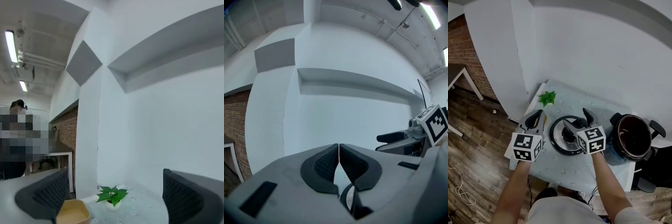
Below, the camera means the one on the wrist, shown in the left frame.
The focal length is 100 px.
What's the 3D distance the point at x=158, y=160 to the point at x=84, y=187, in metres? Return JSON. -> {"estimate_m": 0.530}
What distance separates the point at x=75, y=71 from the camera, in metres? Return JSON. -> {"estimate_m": 0.759}
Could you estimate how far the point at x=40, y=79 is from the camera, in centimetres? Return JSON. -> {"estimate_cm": 332.9}
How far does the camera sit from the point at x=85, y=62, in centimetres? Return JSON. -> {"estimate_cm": 64.0}
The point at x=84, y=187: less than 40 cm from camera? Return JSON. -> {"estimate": false}
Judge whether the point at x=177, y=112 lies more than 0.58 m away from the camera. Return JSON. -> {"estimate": false}
